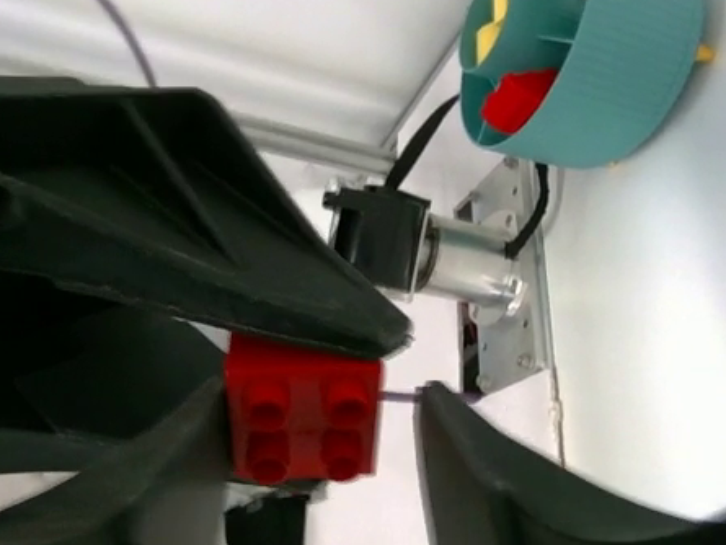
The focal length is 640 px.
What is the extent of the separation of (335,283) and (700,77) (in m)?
0.35

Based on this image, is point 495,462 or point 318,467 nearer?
point 495,462

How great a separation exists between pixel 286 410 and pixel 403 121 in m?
0.79

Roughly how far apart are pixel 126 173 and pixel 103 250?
0.109ft

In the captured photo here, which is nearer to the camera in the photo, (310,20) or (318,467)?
(318,467)

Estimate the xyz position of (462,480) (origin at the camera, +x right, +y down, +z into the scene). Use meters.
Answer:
(0.016, 0.033, 0.100)

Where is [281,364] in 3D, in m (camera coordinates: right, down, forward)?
(-0.016, 0.018, 0.124)

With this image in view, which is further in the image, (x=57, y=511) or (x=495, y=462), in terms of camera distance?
(x=495, y=462)

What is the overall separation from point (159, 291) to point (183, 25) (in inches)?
29.81

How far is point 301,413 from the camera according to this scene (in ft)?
0.42

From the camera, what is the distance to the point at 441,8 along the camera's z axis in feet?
2.44

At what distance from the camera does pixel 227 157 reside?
0.15 metres

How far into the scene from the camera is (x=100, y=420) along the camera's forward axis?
139 mm

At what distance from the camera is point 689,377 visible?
0.35 metres

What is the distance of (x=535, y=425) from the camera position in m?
0.47

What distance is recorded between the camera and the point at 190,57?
83.3 centimetres

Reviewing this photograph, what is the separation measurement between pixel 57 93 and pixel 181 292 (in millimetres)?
48

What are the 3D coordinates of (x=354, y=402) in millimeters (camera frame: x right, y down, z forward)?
(-2, 26, 126)

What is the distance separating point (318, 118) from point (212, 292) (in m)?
0.83

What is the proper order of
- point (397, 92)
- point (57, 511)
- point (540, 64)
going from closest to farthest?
point (57, 511) < point (540, 64) < point (397, 92)

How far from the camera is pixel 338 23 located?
0.77 m

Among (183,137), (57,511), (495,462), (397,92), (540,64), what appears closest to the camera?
(57,511)

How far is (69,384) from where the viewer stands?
0.476ft
